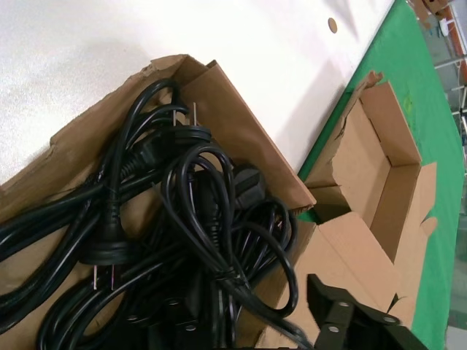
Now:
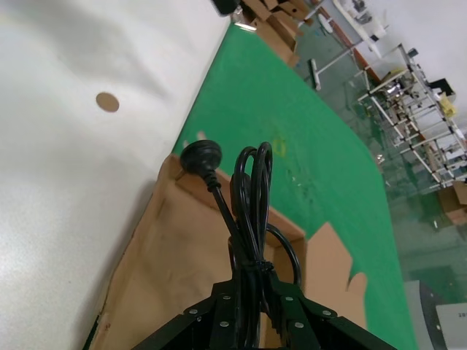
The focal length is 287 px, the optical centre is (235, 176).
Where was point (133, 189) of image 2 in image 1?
[336, 86]
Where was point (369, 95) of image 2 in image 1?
[461, 113]
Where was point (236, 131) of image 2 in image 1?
[387, 80]
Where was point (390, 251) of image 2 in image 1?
[453, 225]
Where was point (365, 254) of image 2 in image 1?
[437, 214]
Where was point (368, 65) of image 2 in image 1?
out of view
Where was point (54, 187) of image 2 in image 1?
[308, 63]
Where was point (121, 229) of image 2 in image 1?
[329, 104]
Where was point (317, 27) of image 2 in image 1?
[433, 25]
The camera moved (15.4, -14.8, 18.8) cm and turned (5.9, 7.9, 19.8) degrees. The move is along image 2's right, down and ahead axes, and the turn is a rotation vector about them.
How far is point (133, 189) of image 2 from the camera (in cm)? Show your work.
Match in image 1: (336, 86)
Lens distortion: small
Corrected for the turn = (336, 86) rotated by (-5.9, -7.9, -19.8) degrees = (263, 99)
Parallax in x = 263 - 133 = 130 px
Pixels from centre = 263 - 235 = 28 px
Depth = (focal length * move right - pixels from centre * move ahead) / parallax = (287 * 15.4 - 28 * 18.8) / 130 = (4419.8 - 526.4) / 130 = 3893.4 / 130 = 29.9 cm
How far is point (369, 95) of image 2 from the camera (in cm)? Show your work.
Match in image 1: (461, 113)
Lens distortion: small
Corrected for the turn = (461, 113) rotated by (-5.9, -7.9, -19.8) degrees = (373, 89)
Parallax in y = 89 - 95 = -6 px, too small to triangulate
Estimated depth ~ 420.5 cm
